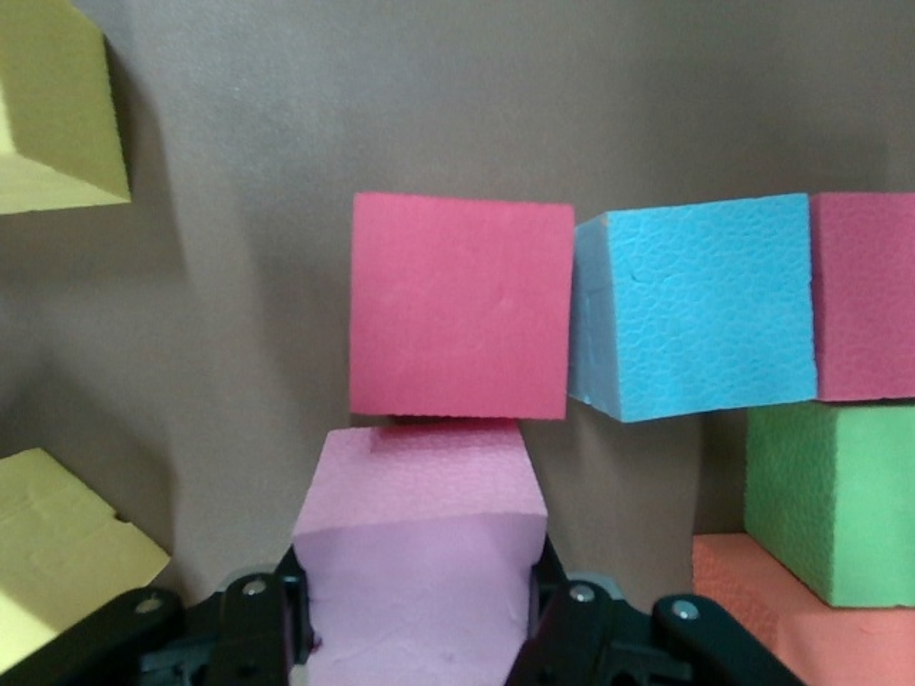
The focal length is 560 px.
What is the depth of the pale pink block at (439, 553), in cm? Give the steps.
Actual span ≈ 5.5 cm
Endpoints: (296, 553), (539, 553)
Span in the image = 539 − 296 = 243 px
Distance = focal length × actual span ÷ span in the image = 560 × 5.5 ÷ 243 = 12.7 cm
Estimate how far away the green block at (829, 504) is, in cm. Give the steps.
Actual span ≈ 5.9 cm
Endpoints: (829, 406), (829, 603)
Span in the image = 603 − 406 = 197 px
Distance = focal length × actual span ÷ span in the image = 560 × 5.9 ÷ 197 = 16.8 cm
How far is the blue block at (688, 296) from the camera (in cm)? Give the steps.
Actual span ≈ 5.6 cm
Endpoints: (680, 208), (700, 410)
Span in the image = √((700 − 680)² + (410 − 208)²) = 203 px
Distance = focal length × actual span ÷ span in the image = 560 × 5.6 ÷ 203 = 15.4 cm
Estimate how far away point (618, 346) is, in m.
0.149
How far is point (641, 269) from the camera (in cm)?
14.9
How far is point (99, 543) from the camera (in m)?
0.182
